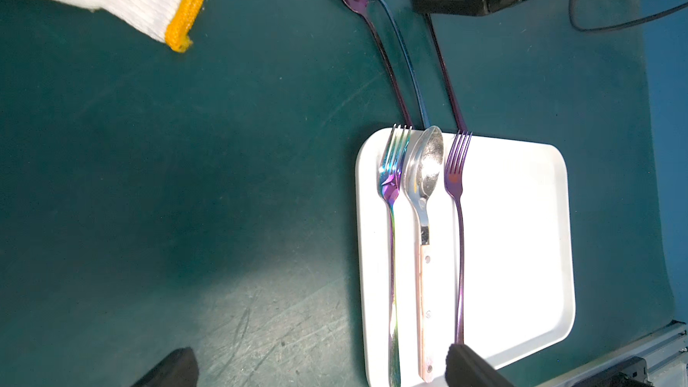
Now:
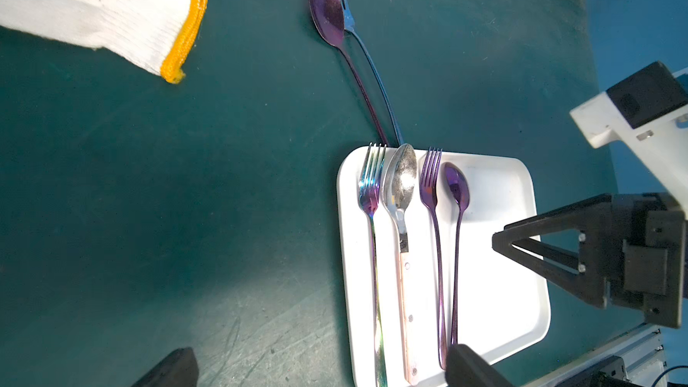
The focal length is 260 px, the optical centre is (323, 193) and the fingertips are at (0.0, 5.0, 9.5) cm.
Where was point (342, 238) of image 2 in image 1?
[359, 228]
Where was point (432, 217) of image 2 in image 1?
[456, 207]
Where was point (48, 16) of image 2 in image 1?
out of view
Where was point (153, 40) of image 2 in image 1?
[157, 1]
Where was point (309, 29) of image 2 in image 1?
out of view
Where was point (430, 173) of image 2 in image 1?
[456, 159]
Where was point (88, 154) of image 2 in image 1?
[88, 129]
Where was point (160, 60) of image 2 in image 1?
[164, 25]
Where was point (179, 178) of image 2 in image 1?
[185, 158]
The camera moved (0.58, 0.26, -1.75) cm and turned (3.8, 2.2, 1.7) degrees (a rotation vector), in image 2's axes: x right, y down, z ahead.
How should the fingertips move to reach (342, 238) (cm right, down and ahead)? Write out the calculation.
Match in image 1: (359, 228)
Lens distortion: small
With the camera's turn undone = (359, 228) rotated by (-3.8, -2.2, -1.7) degrees = (350, 245)
Disparity in x = 350 - 342 = 8 px, too small to triangulate
Depth by eye: about 22.4 cm
Right of the camera: about 1.6 cm
Down from the camera: about 3.7 cm
Offset = (right, down, depth) - fingertips = (1.6, 3.7, 22.4) - (0.0, 5.0, 9.5) = (1.6, -1.3, 12.9) cm
Between the fingers? no
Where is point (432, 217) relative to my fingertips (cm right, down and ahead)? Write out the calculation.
Match in image 1: (456, 207)
Lens distortion: small
With the camera's turn undone = (456, 207) rotated by (-3.8, -2.2, -1.7) degrees = (445, 220)
Disparity in x = 445 - 432 = 13 px
Pixels from centre = 445 - 323 = 122 px
Depth = (focal length * move right - pixels from centre * move ahead) / disparity = (260 * 0.58 - 122 * (-1.75)) / 13 = (150.8 - (-213.5)) / 13 = 364.3 / 13 = 28.0 cm
Right of the camera = (x - centre x) * depth / focal length = (432 - 323) * 28.0 / 260 = 11.7 cm
Down from the camera = (y - centre y) * depth / focal length = (217 - 193) * 28.0 / 260 = 2.6 cm
Offset = (right, down, depth) - fingertips = (11.7, 2.6, 28.0) - (0.0, 5.0, 9.5) = (11.7, -2.4, 18.5) cm
Between the fingers? no
